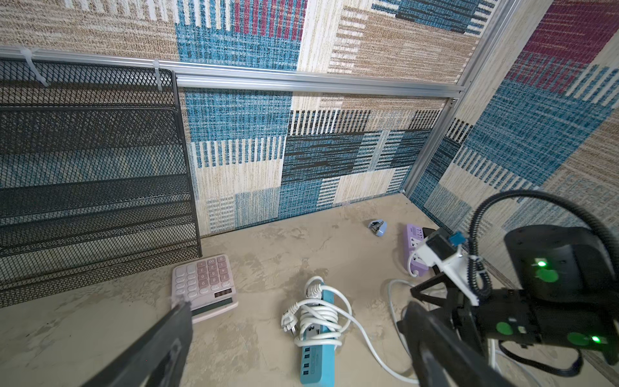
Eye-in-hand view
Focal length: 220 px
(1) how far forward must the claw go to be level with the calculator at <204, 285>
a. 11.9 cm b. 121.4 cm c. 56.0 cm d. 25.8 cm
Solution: d
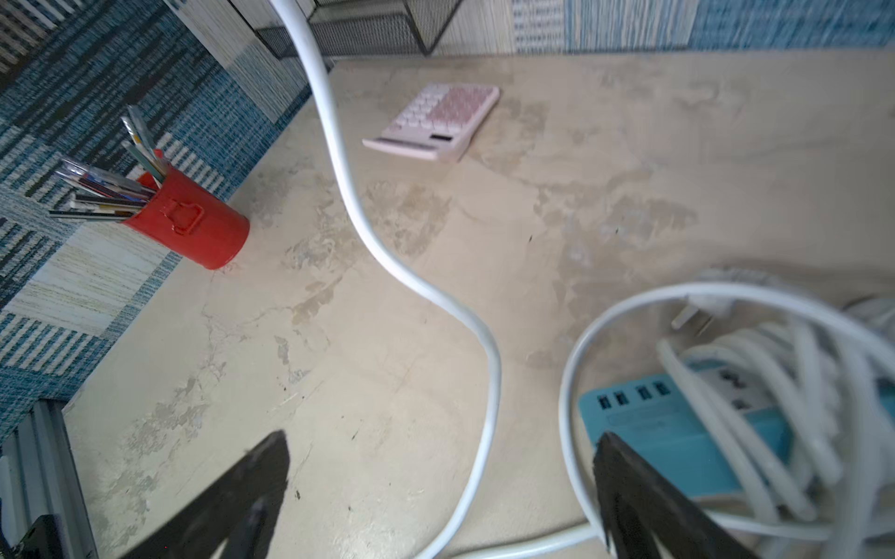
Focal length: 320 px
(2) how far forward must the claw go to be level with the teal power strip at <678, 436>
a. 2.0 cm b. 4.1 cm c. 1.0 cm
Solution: b
